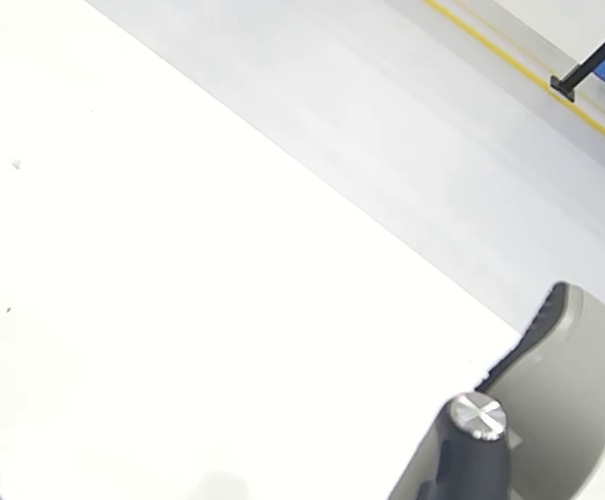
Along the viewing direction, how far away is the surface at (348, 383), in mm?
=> 338 mm
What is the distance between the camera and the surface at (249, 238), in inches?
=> 14.5 in
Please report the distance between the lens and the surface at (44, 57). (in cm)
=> 37.5 cm
